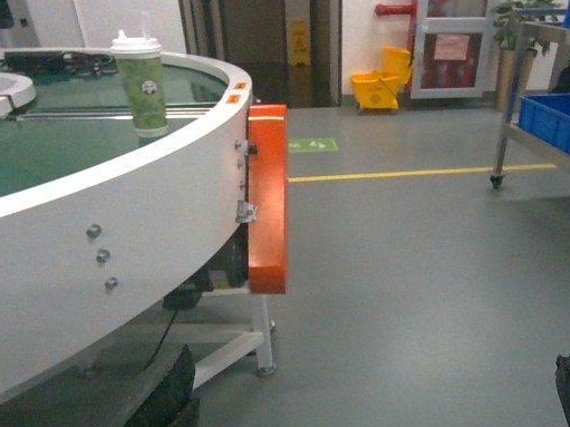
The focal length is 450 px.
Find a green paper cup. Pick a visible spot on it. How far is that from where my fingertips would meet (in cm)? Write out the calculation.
Where the fingertips would meet: pixel (383, 349), depth ≈ 10.0 cm
Green paper cup: pixel (141, 80), depth ≈ 85.3 cm
Forward = object depth − fingertip depth = 85.3 − 10.0 = 75.3 cm
Right of the fingertips ≈ -39.3 cm
Down from the fingertips ≈ -34.0 cm
Total distance = √(forward² + right² + down²) = √(75.3² + (-39.3)² + (-34.0)²) = 91.5 cm
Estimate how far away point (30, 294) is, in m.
0.581
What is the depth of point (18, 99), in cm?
108.6
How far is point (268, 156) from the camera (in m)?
1.015
